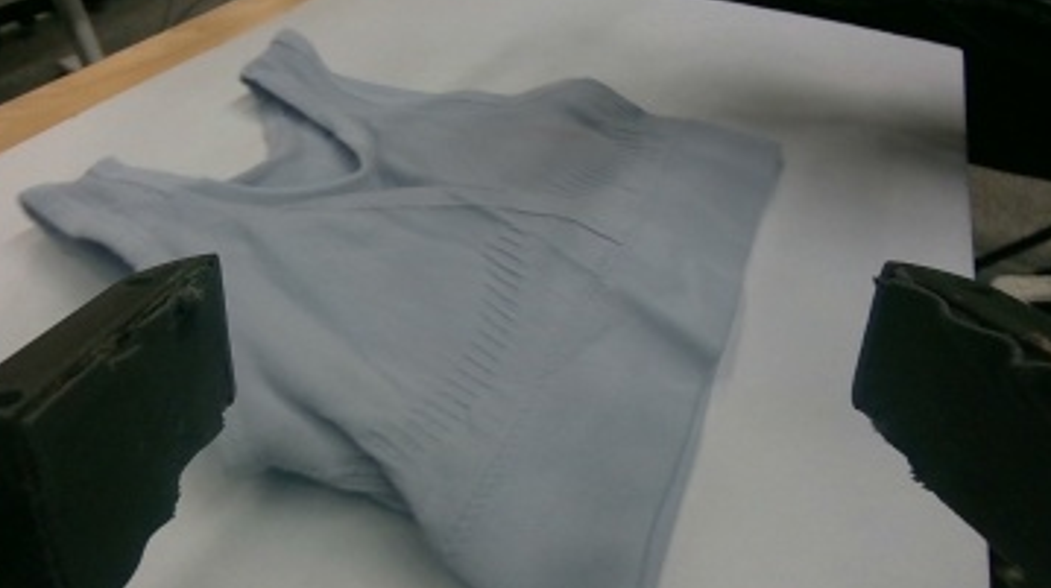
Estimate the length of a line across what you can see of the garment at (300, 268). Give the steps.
Real size ~ 31.5 cm
Edge pixels: (33, 189), (706, 390)
Size in the image = sqrt((706 - 33)**2 + (390 - 189)**2) = 702 px
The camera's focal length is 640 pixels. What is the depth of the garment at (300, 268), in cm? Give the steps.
Distance from the camera = focal length * real size / size in the image = 640 * 31.5 / 702 = 28.7 cm
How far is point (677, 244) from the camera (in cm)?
29.7
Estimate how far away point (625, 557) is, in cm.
20.4
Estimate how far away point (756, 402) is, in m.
0.25
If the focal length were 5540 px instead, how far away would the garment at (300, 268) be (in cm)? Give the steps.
Distance from the camera = focal length * real size / size in the image = 5540 * 31.5 / 702 = 248.6 cm
